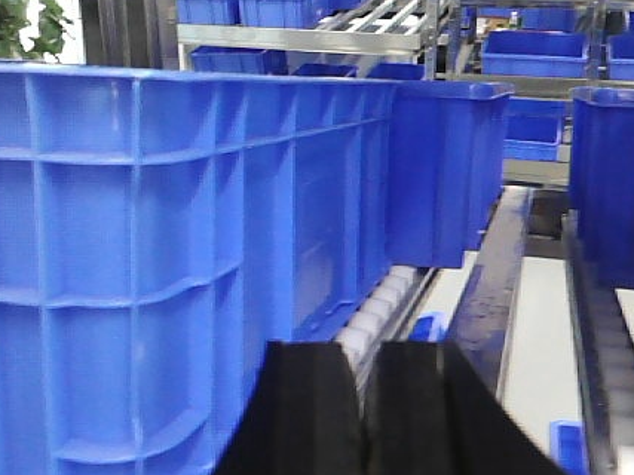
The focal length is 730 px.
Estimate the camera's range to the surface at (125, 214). Estimated at 25.6 centimeters.
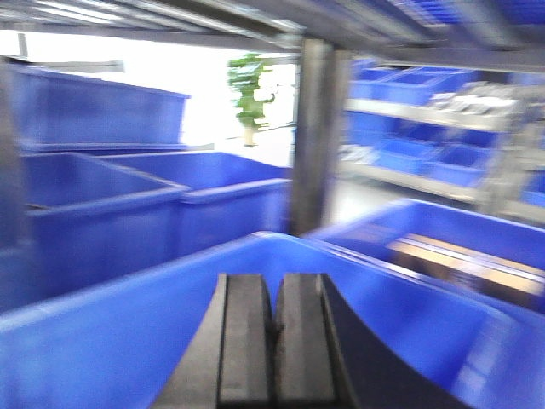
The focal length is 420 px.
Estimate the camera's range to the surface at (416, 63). Estimated at 79.8 centimeters.
